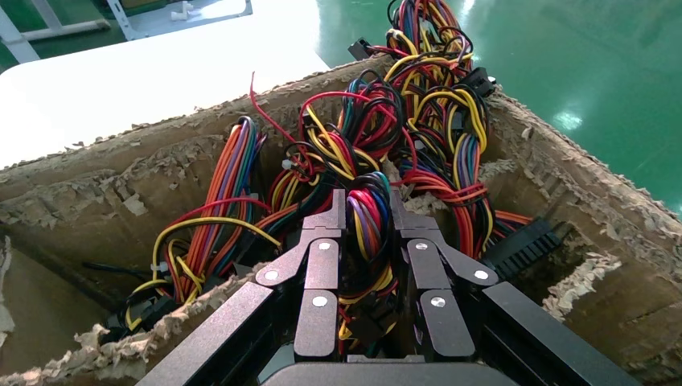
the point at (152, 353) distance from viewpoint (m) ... 0.150
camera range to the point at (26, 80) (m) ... 0.656
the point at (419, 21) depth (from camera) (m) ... 0.233
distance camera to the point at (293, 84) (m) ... 0.219
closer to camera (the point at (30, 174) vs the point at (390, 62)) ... point at (30, 174)
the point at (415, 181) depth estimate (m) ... 0.197
